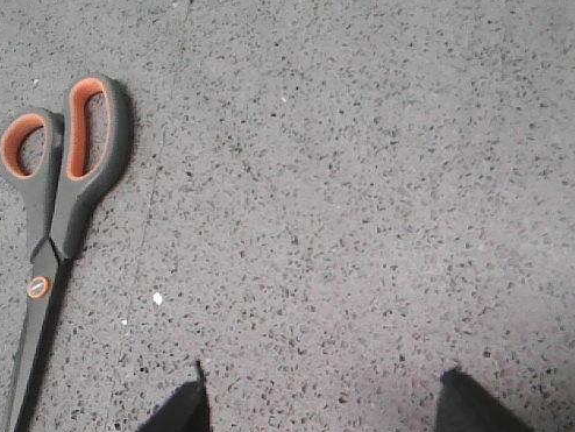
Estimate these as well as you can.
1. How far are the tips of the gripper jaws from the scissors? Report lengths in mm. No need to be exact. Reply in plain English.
Around 225 mm to the scissors.
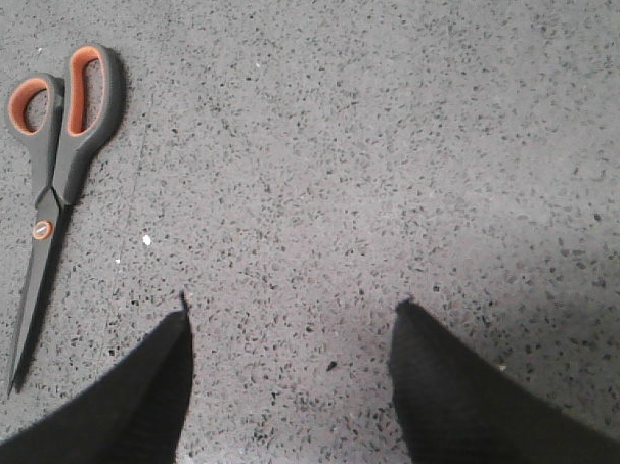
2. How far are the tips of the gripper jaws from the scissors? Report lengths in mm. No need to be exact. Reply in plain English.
Around 225 mm to the scissors.
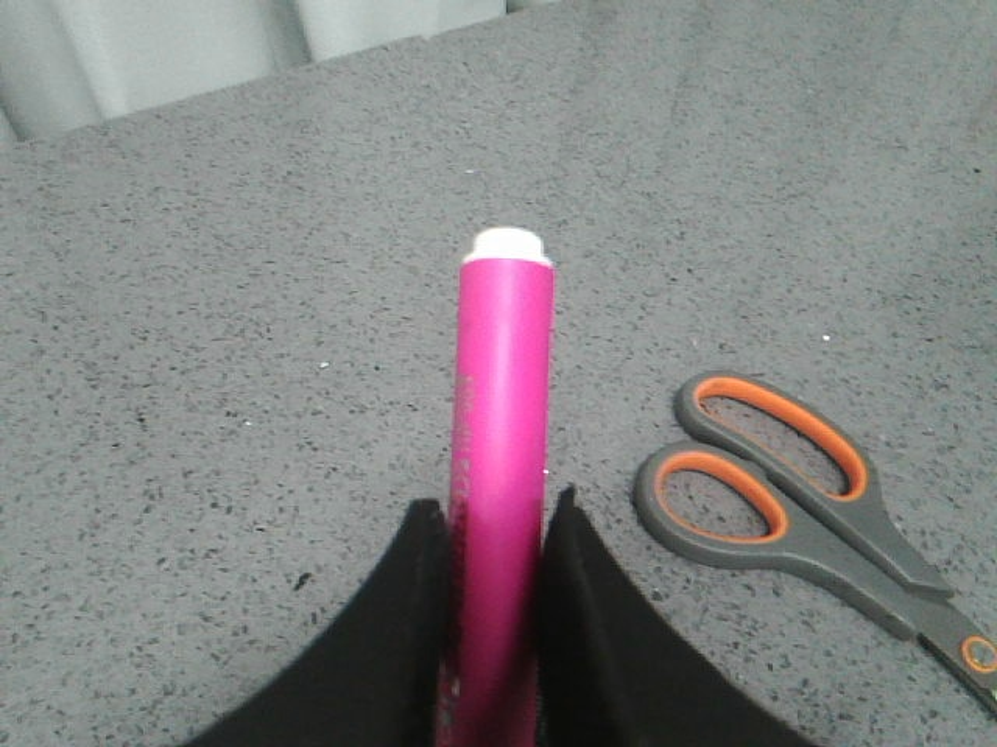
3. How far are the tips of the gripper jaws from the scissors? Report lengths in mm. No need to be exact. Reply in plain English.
Around 173 mm to the scissors.
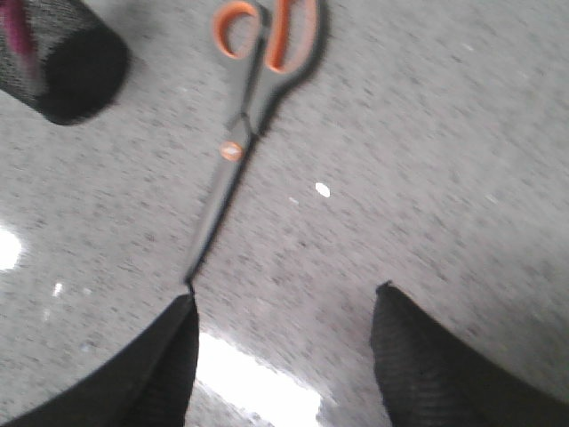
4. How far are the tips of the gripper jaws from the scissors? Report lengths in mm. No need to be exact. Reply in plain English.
Around 187 mm to the scissors.
